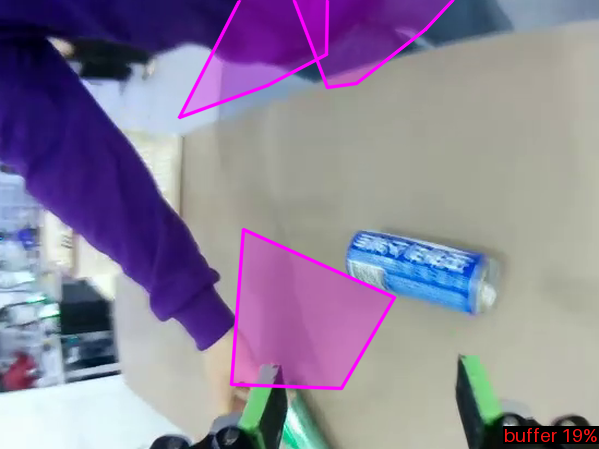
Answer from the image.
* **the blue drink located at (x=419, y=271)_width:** 0.047 meters
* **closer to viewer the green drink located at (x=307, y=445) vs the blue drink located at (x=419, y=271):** the blue drink
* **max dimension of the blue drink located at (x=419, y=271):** 0.137 meters
